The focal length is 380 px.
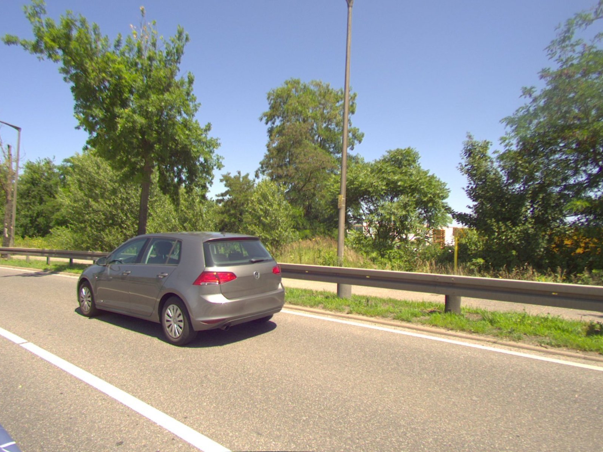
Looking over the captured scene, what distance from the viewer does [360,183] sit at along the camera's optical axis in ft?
53.7

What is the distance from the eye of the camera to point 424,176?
650 inches

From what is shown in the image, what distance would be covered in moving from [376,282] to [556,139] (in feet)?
18.5

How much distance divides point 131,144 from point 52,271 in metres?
5.81

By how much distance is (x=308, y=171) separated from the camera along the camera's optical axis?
23.9 m

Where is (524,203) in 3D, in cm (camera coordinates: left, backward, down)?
(-507, -899, -50)

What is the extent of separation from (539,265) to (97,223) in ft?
74.6

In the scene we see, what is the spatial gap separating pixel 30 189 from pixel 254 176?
31.1 meters

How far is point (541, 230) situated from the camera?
871 centimetres

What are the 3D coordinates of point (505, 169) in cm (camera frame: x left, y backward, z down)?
(-541, -1045, -147)

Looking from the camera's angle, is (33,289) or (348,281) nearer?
(348,281)

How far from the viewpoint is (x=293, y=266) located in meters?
4.66

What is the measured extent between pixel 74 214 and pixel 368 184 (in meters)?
17.6

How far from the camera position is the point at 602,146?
908cm

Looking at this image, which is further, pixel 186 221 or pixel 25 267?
pixel 186 221

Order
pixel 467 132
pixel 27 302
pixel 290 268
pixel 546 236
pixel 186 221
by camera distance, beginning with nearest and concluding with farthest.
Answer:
pixel 290 268 < pixel 27 302 < pixel 546 236 < pixel 467 132 < pixel 186 221

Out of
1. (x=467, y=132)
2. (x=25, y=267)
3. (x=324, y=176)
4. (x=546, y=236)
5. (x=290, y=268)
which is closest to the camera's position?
(x=290, y=268)

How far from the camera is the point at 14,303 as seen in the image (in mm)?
7569

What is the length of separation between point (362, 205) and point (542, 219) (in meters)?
9.05

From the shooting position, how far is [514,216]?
912cm

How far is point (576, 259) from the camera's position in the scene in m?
9.12

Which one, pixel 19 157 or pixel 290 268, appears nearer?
pixel 290 268

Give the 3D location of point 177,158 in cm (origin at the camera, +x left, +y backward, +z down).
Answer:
(461, -1366, -245)
